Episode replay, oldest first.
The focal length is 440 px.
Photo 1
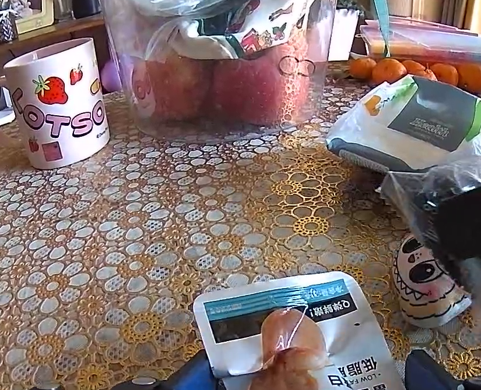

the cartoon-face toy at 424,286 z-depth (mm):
162
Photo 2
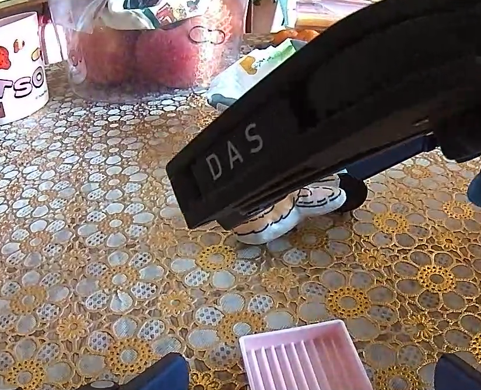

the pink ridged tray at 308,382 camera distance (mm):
147
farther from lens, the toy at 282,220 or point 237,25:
point 237,25
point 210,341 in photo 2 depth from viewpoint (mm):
170
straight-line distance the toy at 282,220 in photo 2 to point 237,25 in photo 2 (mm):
289
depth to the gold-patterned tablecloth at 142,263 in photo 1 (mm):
228
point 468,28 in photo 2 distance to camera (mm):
61
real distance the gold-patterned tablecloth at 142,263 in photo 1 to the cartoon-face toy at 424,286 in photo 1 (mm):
143
